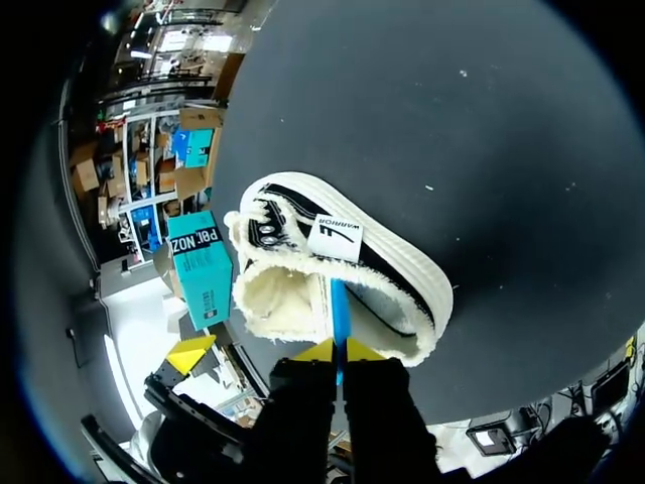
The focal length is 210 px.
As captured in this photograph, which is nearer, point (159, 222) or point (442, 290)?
point (442, 290)

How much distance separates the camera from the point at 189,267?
414 mm

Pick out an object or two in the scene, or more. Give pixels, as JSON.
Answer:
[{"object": "insole", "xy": [375, 328]}]

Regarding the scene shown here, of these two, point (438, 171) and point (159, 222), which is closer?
point (438, 171)

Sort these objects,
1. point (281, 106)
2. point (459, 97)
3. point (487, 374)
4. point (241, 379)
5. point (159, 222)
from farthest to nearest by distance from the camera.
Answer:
point (159, 222)
point (241, 379)
point (281, 106)
point (487, 374)
point (459, 97)

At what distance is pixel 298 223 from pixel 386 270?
0.247 ft

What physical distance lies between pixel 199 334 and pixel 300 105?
122.65 inches

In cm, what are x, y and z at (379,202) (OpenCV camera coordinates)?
(3.6, -4.6, 17.1)

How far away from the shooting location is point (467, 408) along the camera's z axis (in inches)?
5.71

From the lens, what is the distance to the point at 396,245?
0.154 metres

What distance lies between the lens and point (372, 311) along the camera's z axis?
171mm

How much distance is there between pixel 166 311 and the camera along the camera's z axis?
8.380 feet

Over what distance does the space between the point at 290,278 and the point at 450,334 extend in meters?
0.143

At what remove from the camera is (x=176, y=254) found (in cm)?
41.3

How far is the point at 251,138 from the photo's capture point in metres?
0.297

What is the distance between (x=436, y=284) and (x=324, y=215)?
3.73 inches

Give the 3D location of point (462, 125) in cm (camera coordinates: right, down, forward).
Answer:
(8.6, -9.0, 10.5)

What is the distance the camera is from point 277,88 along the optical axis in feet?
0.732
